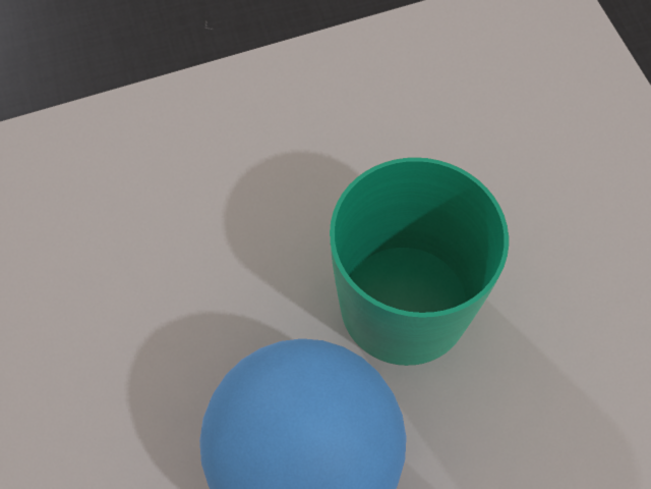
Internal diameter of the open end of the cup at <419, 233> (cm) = 5.6
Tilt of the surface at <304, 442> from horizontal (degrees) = 13
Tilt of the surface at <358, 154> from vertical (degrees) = 90
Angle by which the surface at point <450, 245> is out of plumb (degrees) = 5
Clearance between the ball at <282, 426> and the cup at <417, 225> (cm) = 1.2
